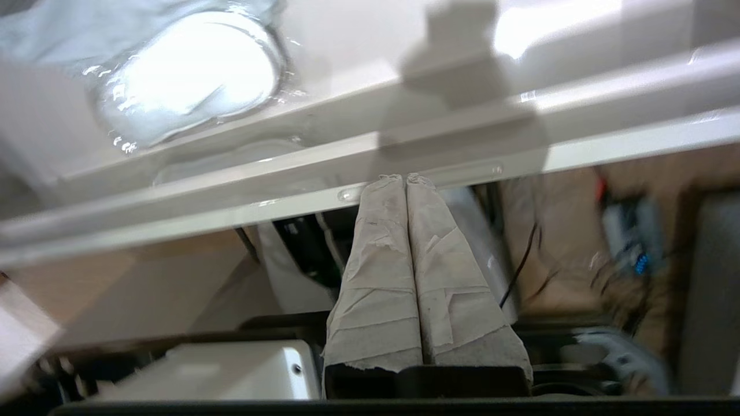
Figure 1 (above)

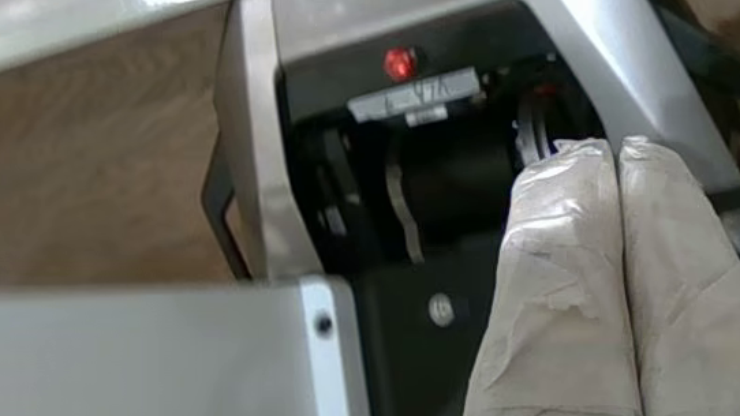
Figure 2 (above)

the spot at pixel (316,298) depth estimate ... 44.7 centimeters
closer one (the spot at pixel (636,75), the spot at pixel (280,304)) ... the spot at pixel (280,304)
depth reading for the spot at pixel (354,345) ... 44.5 centimeters
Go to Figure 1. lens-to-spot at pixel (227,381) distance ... 34.4 centimeters
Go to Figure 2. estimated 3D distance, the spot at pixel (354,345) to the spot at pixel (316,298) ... 3.0 centimeters
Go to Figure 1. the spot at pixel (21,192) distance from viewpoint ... 70.5 centimeters
